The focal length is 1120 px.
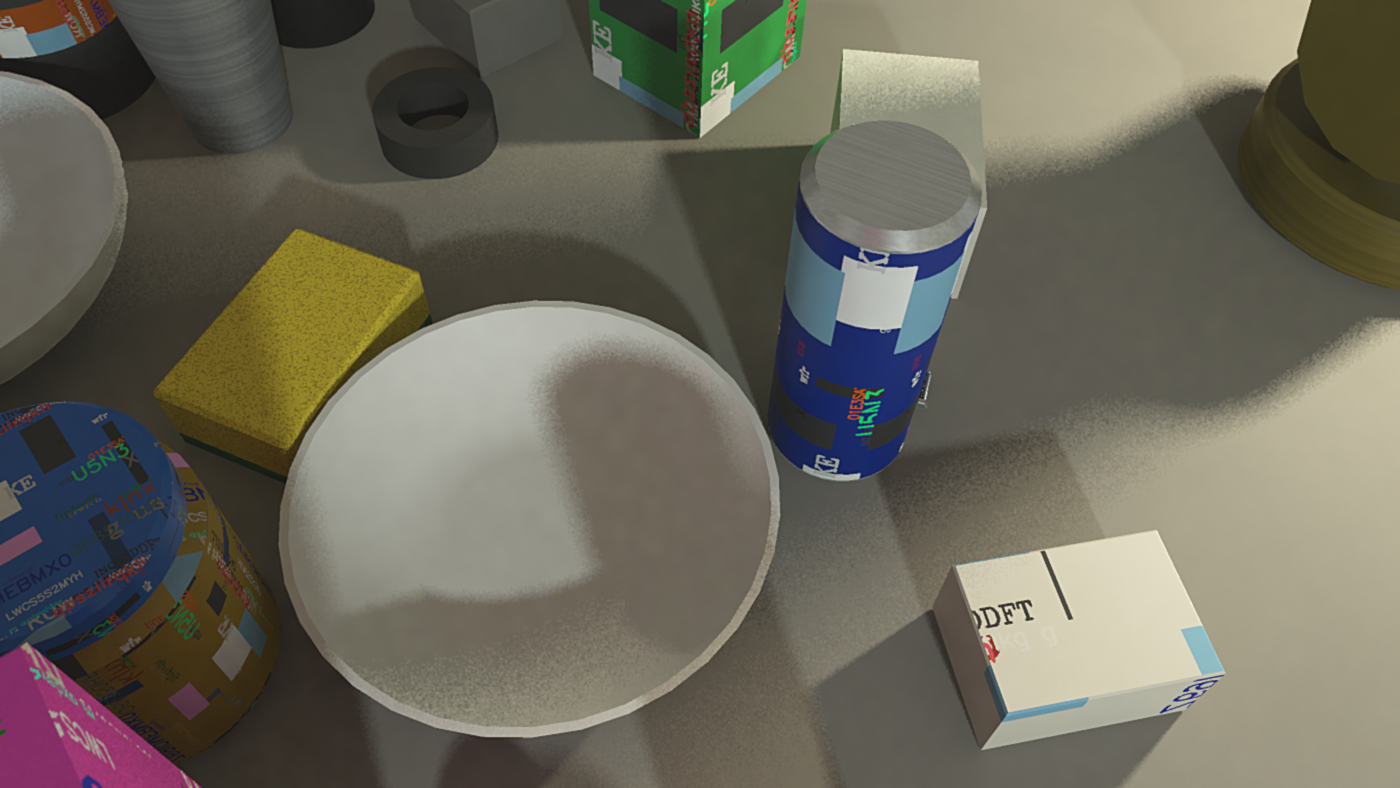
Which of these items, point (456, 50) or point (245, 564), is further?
point (456, 50)

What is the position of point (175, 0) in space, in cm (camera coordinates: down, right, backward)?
(-15.2, -20.3, -43.3)

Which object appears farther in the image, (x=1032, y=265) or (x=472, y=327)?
(x=1032, y=265)

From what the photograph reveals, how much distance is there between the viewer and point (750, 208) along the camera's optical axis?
49.8 cm

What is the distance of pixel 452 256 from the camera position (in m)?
0.477

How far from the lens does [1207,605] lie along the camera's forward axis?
1.290 feet

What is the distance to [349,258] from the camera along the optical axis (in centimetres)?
43.2

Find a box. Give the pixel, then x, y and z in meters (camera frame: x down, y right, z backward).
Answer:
(1073, 638), at (0.076, 0.116, -0.348)

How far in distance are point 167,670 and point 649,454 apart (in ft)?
0.574

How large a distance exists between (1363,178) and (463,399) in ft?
1.251

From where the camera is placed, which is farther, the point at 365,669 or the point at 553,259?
the point at 553,259

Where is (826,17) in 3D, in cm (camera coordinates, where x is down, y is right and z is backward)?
(-19.4, 6.5, -57.7)

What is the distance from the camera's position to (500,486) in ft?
1.342

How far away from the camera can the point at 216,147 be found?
0.506 metres

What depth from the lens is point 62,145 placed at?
1.547 ft

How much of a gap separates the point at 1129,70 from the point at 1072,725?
348 millimetres

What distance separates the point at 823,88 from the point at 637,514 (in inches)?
9.97

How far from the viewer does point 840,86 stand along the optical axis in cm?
47.2

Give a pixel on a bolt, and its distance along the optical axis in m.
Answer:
(923,395), 0.438 m
